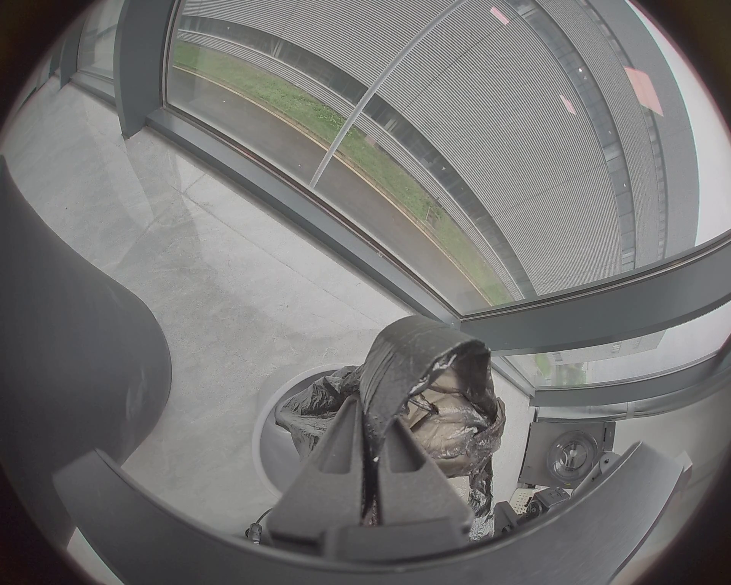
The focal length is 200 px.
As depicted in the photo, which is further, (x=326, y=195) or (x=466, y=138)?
(x=326, y=195)

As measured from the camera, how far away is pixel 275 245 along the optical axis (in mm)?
461

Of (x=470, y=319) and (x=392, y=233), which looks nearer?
(x=392, y=233)

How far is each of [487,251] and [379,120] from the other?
42.1cm

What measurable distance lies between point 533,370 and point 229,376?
5.368 ft

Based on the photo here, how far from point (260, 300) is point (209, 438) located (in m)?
0.336

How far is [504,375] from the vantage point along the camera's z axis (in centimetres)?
100.0

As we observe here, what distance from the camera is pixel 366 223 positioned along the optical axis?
55.4cm

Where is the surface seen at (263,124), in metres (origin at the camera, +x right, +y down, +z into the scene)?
(-0.250, -0.410, 0.350)

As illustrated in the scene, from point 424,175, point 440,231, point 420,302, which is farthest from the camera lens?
point 420,302

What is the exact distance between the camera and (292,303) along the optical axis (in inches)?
18.13

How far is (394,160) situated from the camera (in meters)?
0.374

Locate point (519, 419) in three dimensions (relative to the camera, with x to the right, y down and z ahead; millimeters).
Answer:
(1195, 988, 1117)

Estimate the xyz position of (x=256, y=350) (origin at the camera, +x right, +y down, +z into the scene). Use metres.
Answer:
(-0.244, 0.128, 0.395)

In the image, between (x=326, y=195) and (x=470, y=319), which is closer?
(x=326, y=195)

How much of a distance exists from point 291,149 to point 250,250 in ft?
0.889

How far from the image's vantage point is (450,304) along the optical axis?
74.1 centimetres

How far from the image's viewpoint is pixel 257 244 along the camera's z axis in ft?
1.428

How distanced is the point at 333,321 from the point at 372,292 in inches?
6.18

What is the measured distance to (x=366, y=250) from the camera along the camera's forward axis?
1.873 ft

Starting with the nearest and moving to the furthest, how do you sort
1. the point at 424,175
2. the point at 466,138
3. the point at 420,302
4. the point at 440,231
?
the point at 466,138 < the point at 424,175 < the point at 440,231 < the point at 420,302

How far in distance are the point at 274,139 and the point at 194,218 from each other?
0.273 m

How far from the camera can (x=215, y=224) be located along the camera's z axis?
0.383 m
